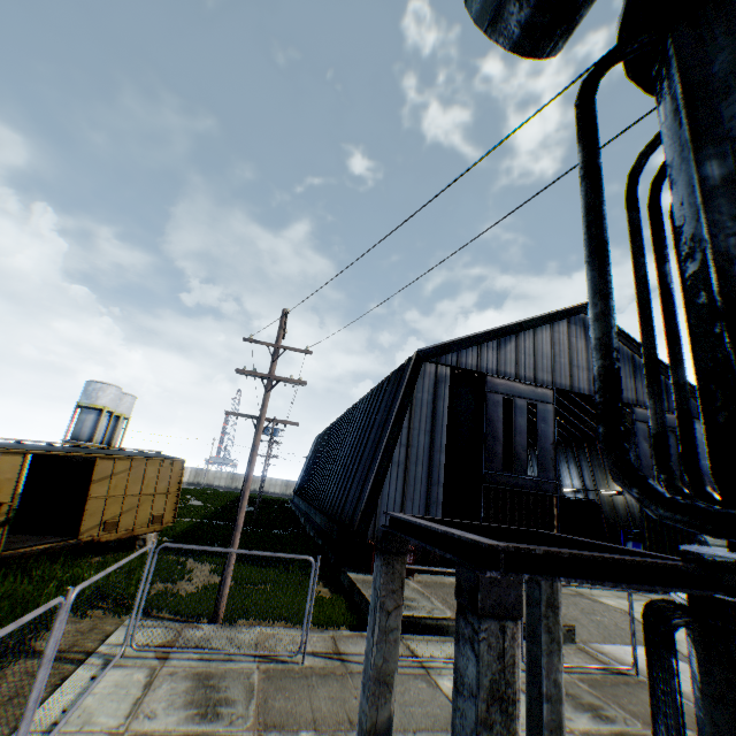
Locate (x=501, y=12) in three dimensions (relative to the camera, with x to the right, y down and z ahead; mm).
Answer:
(831, -2208, 2283)

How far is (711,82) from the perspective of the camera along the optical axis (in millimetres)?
1130

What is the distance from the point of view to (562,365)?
2298 cm

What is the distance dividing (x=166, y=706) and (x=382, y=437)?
46.4 ft

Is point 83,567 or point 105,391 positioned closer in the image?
point 83,567

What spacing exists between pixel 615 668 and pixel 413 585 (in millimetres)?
6705

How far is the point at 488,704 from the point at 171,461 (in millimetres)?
19619

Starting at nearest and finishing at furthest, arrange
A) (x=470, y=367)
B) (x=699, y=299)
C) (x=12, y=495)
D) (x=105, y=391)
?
(x=699, y=299), (x=12, y=495), (x=470, y=367), (x=105, y=391)

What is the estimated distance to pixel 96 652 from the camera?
7645 millimetres

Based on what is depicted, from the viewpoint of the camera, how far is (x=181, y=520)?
87.8 feet

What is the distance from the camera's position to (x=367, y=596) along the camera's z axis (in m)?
12.4

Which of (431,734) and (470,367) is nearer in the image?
(431,734)

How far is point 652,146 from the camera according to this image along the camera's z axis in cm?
255

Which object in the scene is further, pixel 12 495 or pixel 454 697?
pixel 12 495

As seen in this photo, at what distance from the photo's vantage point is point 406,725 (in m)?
6.61

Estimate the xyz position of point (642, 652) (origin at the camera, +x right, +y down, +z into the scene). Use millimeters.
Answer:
(8932, 9269, 11984)

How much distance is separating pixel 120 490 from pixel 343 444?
17.5 m

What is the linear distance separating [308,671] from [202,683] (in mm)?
2189

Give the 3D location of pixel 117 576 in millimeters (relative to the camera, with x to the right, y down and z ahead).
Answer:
(-8432, 7037, 12406)

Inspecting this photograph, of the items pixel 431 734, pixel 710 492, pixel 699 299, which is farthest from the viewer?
pixel 431 734

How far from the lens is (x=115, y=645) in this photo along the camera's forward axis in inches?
316

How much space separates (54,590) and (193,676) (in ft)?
17.1

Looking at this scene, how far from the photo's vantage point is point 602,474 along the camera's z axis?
1377 inches
